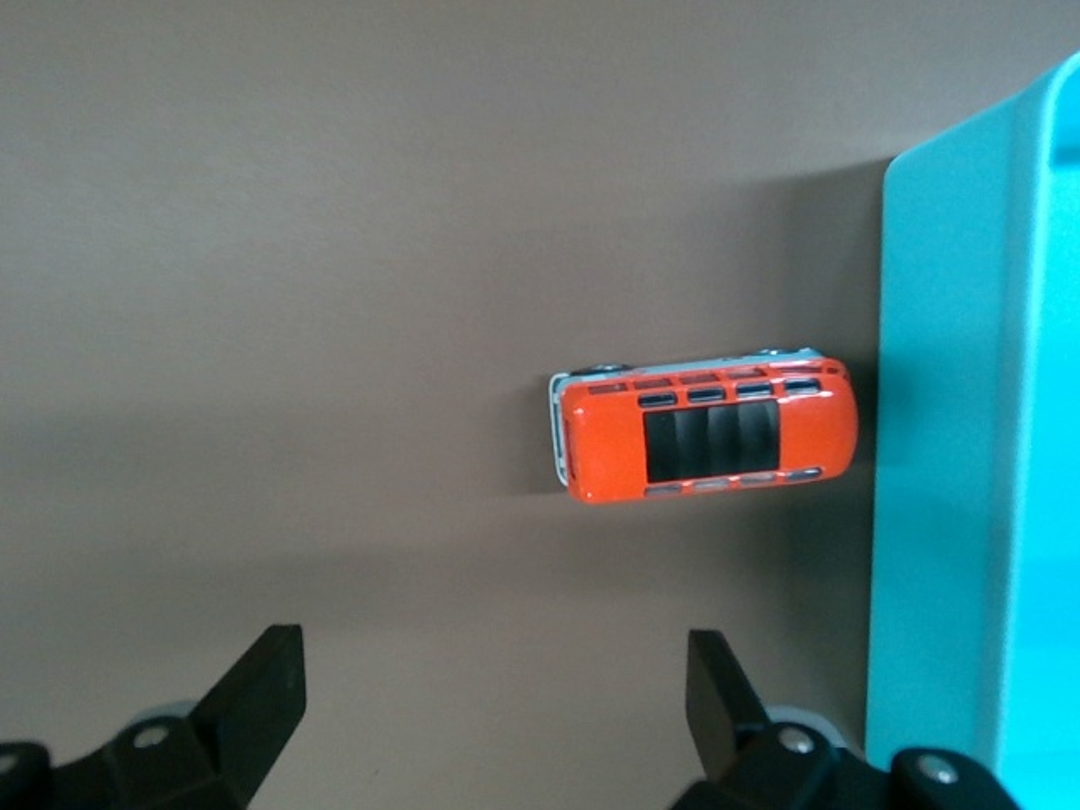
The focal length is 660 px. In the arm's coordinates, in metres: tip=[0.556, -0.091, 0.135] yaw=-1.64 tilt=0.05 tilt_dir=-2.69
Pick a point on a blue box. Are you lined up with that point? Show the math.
Blue box: at (976, 510)
Spot straight below the gripper: (509, 491)
Error right in the picture ≈ 0.158 m
Error up in the picture ≈ 0.014 m, after correcting for the viewing angle (in raw pixels, the point is below the landing spot)
Picture right, in the arm's axes = (cos(yaw), sin(yaw)) = (cos(-1.64), sin(-1.64)) = (-0.069, -0.998)
Picture up, in the arm's axes = (-sin(yaw), cos(yaw)) = (0.998, -0.069)
Move = error right · picture right + error up · picture up = 0.158 · (-0.069, -0.998) + 0.014 · (0.998, -0.069) = (0.003, -0.159) m
Target = tip + move = (0.556, -0.091) + (0.003, -0.159) = (0.559, -0.250) m
Length of the move = √(0.003² + (-0.159)²) = 0.159 m
Lined up (within 0.02 m)? 0.159 ≥ 0.02, so no
